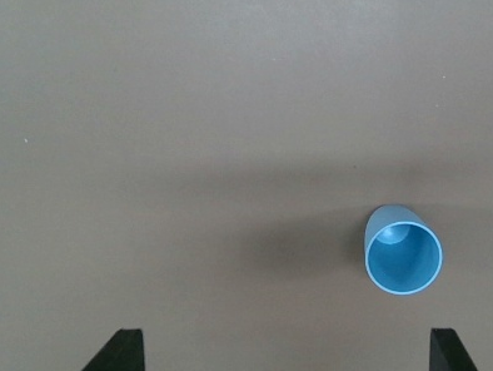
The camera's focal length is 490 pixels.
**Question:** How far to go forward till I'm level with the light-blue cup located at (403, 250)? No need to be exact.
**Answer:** Roughly 16 inches ahead of the tips.

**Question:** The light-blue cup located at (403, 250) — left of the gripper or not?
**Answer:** No.

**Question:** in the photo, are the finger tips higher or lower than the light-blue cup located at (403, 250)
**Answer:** The finger tips are lower in the photo.

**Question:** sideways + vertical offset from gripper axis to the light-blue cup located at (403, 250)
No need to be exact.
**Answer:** It's 4 inches to the right and 3 inches down in the gripper's frame.

